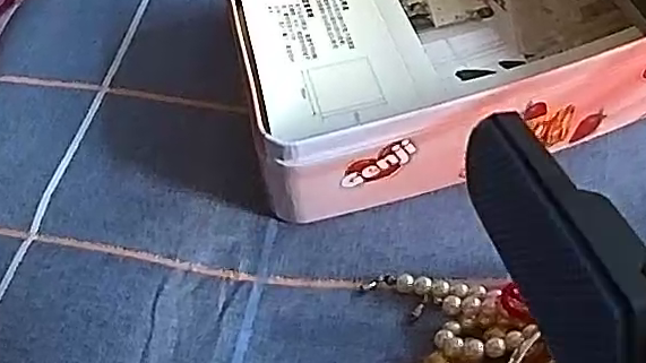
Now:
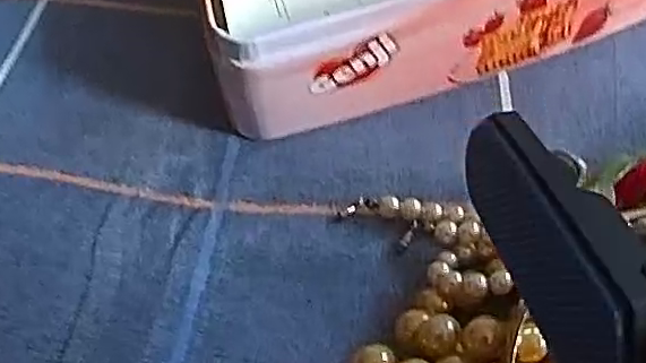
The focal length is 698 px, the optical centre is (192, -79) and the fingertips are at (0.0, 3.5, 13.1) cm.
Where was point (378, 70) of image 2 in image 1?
[399, 168]
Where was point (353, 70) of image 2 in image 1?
[378, 168]
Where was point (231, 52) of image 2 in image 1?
[275, 152]
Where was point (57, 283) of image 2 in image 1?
[121, 342]
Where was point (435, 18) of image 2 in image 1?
[450, 125]
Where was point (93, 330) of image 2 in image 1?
out of view
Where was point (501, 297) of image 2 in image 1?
[494, 359]
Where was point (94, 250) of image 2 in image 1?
[153, 315]
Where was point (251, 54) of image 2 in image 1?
[293, 155]
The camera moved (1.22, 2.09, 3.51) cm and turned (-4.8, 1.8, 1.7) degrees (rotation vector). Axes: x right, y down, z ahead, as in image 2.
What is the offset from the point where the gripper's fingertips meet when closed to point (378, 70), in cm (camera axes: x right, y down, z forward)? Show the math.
In image 1: (399, 168)
Lens distortion: too large to triangulate
Depth ≈ 20.6 cm
Right of the camera ≈ 5.7 cm
Down from the camera ≈ 4.6 cm
From the fingertips = (right, down, depth) − fingertips = (5.7, 4.6, 20.6) − (0.0, 3.5, 13.1) = (5.7, 1.1, 7.5) cm
Would closing now pinch that exact spot? no
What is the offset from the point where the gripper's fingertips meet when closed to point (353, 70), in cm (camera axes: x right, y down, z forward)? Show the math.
In image 1: (378, 168)
Lens distortion: too large to triangulate
Depth ≈ 20.4 cm
Right of the camera ≈ 4.9 cm
Down from the camera ≈ 4.5 cm
From the fingertips = (right, down, depth) − fingertips = (4.9, 4.5, 20.4) − (0.0, 3.5, 13.1) = (4.9, 1.0, 7.3) cm
Would closing now pinch that exact spot? no
